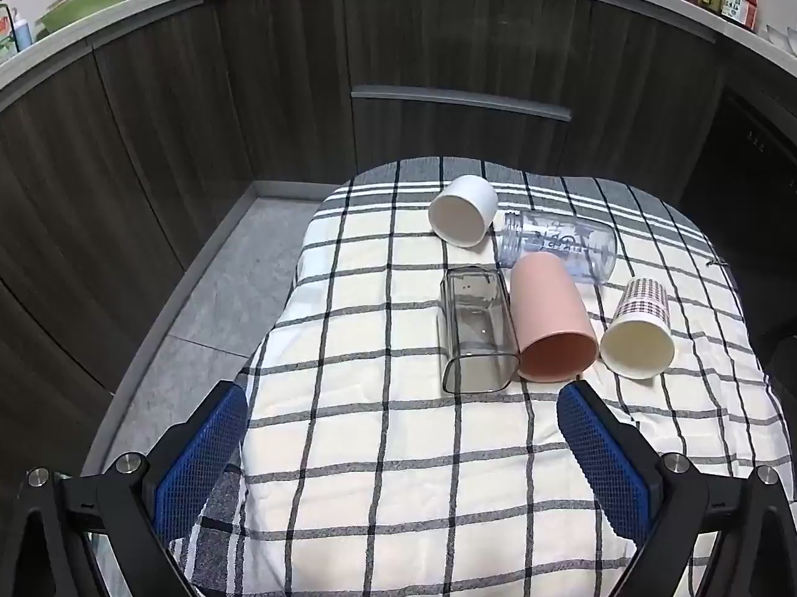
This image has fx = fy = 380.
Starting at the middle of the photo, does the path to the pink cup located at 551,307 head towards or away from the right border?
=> towards
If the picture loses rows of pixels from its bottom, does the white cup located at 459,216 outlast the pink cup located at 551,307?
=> yes
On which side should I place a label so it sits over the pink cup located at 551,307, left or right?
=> right
